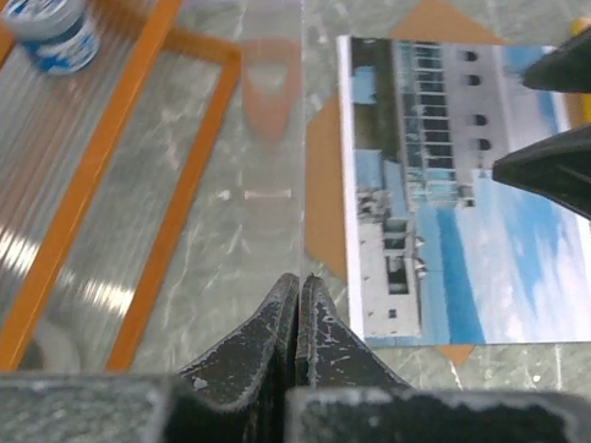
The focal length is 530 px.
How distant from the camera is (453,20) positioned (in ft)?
2.35

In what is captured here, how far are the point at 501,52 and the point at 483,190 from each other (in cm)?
21.0

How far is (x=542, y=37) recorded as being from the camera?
0.71m

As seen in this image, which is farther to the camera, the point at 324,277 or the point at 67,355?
the point at 324,277

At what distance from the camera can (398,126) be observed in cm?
64.9

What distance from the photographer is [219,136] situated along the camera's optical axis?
2.097 ft

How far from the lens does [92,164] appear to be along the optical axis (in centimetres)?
44.5

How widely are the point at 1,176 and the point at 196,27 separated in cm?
33.6

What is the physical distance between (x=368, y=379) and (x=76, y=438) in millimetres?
54

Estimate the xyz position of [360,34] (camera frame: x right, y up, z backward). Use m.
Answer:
(0.087, 0.248, -0.698)

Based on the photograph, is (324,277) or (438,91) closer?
(324,277)

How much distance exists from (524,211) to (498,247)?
0.199 feet

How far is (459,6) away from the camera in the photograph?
2.377 feet

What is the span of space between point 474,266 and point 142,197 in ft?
1.26

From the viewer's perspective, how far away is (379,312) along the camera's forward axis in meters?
0.57

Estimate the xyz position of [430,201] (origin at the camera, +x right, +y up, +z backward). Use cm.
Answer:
(16.0, 2.4, -61.7)

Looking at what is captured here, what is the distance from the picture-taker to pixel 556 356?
0.56 metres

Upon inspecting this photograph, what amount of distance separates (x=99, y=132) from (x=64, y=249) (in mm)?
104

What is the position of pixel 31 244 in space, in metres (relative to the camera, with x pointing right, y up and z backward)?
(-0.215, -0.019, -0.442)

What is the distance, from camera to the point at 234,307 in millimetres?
569

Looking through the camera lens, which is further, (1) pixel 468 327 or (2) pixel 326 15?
(2) pixel 326 15

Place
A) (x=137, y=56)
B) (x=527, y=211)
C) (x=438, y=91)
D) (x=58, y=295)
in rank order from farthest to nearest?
(x=438, y=91)
(x=527, y=211)
(x=58, y=295)
(x=137, y=56)

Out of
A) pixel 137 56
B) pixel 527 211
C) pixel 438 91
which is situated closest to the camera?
pixel 137 56
